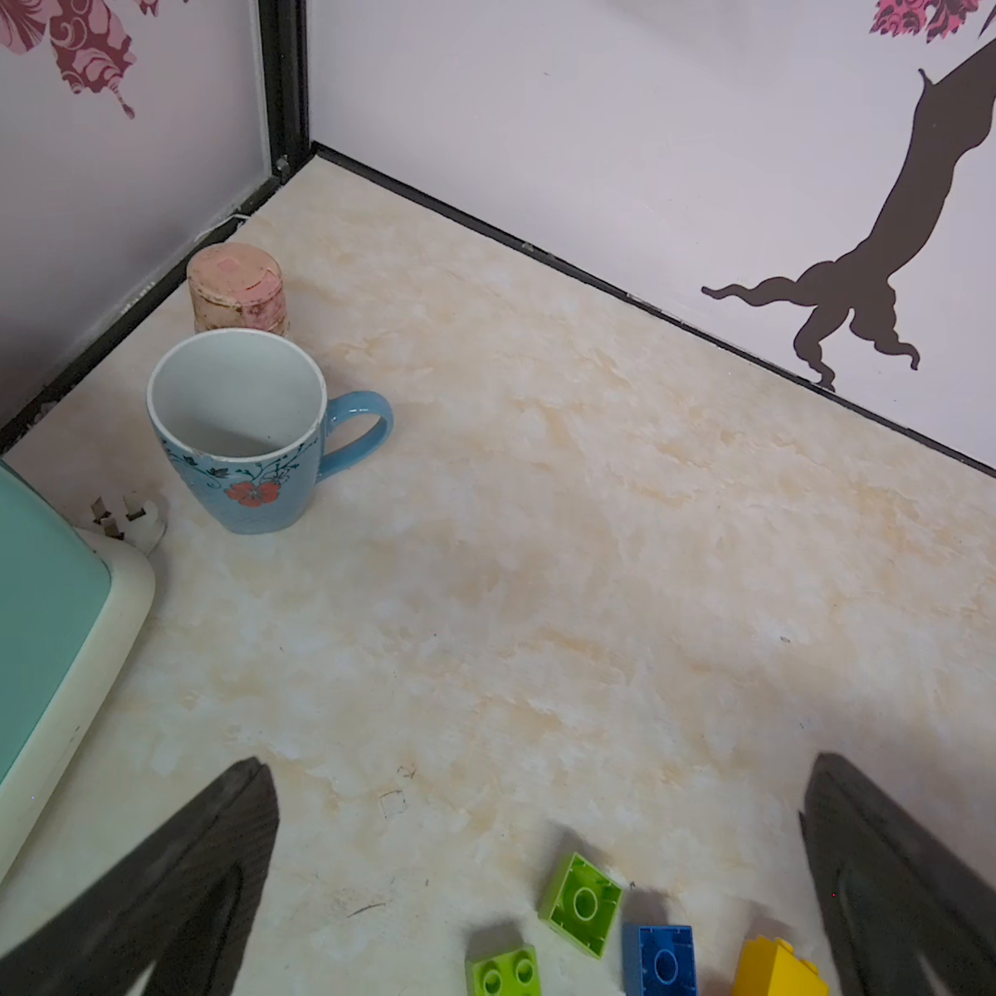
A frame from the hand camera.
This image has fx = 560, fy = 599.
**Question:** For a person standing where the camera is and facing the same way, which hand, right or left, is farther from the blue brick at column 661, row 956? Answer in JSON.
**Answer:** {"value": "left"}

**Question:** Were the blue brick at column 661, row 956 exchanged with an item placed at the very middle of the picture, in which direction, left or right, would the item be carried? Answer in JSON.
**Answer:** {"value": "right"}

